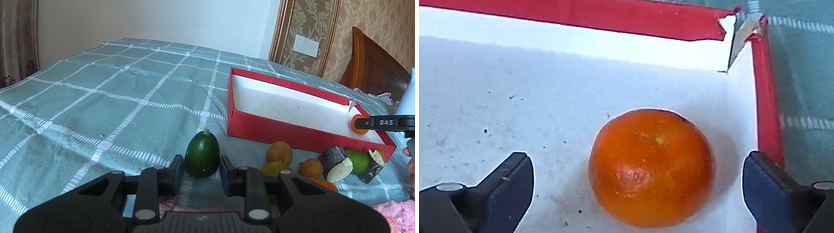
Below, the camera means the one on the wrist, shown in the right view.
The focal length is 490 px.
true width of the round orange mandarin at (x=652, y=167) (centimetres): 5
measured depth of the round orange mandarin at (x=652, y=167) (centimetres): 16
